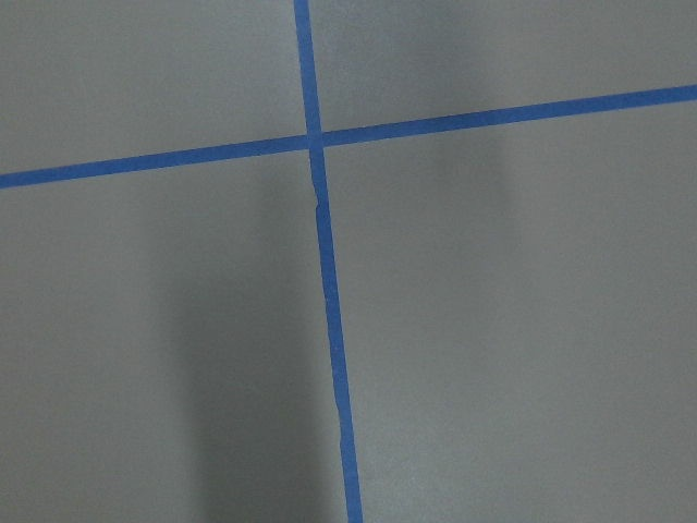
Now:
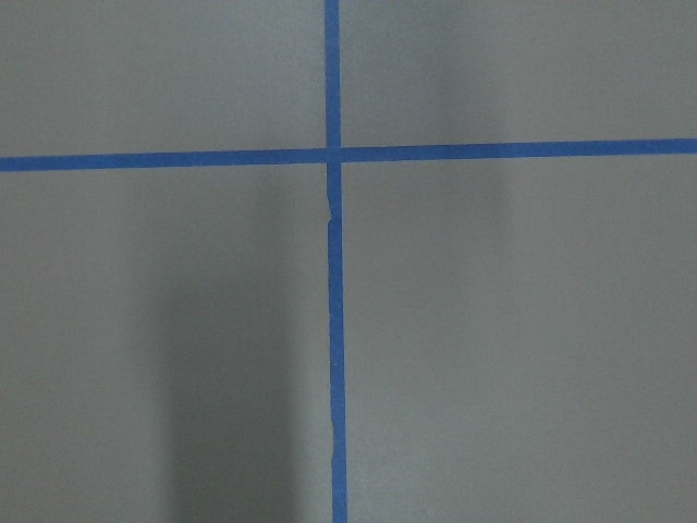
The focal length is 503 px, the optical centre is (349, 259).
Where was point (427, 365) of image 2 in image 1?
[427, 342]
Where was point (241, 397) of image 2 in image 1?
[246, 387]
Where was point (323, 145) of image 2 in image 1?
[304, 132]
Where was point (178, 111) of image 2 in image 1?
[160, 113]
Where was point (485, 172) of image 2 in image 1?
[469, 142]
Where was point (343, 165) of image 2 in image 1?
[325, 149]
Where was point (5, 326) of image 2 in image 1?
[18, 336]
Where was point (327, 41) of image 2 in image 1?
[299, 28]
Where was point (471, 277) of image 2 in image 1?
[464, 250]
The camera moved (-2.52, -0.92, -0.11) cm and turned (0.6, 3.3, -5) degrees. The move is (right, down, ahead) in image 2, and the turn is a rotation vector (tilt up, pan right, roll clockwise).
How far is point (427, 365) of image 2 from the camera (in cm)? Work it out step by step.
In image 1: (427, 342)
Lens distortion: small
Corrected for the turn = (427, 342) rotated by (-0.6, -3.3, 5) degrees = (390, 352)
Parallax in x = 390 - 427 = -37 px
Pixels from centre = 390 - 349 = 41 px
Depth = (focal length * move right - pixels from centre * move ahead) / parallax = (503 * (-2.52) - 41 * (-0.11)) / (-37) = (-1267.56 - (-4.51)) / (-37) = -1263.05 / (-37) = 34.1 cm
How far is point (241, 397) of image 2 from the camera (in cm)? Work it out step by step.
In image 1: (246, 387)
Lens distortion: small
Corrected for the turn = (246, 387) rotated by (-0.6, -3.3, 5) degrees = (204, 384)
Parallax in x = 204 - 241 = -37 px
Pixels from centre = 204 - 349 = -145 px
Depth = (focal length * move right - pixels from centre * move ahead) / parallax = (503 * (-2.52) - (-145) * (-0.11)) / (-37) = (-1267.56 - 15.95) / (-37) = -1283.51 / (-37) = 34.7 cm
